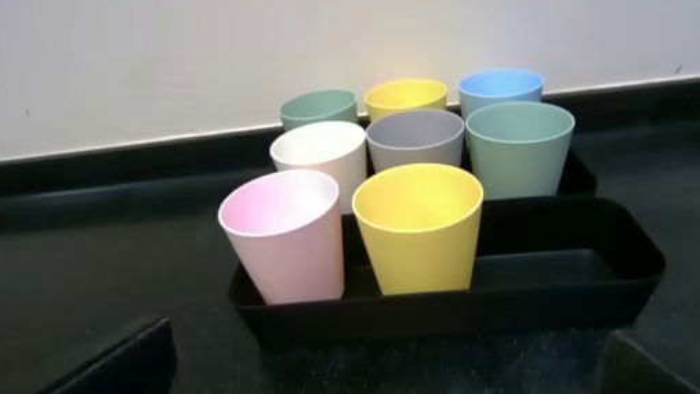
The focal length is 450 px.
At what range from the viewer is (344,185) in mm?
347

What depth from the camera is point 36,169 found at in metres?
0.529

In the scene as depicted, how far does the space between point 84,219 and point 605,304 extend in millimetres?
497

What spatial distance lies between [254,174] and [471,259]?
30.4 centimetres

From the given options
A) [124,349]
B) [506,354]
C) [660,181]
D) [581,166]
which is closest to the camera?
[124,349]

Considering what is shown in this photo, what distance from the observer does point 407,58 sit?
44.9 cm

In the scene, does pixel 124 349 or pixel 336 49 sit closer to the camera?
pixel 124 349

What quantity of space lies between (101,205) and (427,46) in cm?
39.3

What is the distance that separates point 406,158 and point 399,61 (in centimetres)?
16.4

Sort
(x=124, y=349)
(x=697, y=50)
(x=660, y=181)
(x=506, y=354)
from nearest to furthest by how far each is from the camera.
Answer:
(x=124, y=349), (x=506, y=354), (x=660, y=181), (x=697, y=50)

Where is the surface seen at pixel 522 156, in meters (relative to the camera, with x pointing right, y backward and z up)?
(0.118, -0.302, 0.027)

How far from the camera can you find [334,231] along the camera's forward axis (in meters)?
0.276

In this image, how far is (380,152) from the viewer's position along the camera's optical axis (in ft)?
1.107

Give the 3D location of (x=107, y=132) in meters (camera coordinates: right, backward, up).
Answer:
(-0.275, -0.515, 0.073)

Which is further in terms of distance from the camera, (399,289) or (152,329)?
(399,289)

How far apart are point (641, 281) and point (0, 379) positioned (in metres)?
0.414

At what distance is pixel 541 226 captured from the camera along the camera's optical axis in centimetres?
31.2

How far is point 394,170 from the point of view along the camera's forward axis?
0.285 m

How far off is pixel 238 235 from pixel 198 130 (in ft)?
0.966

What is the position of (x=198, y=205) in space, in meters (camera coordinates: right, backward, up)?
(-0.159, -0.474, -0.009)

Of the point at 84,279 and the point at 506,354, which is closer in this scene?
the point at 506,354

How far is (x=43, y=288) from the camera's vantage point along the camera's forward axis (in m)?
0.395

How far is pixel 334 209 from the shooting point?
0.887 feet
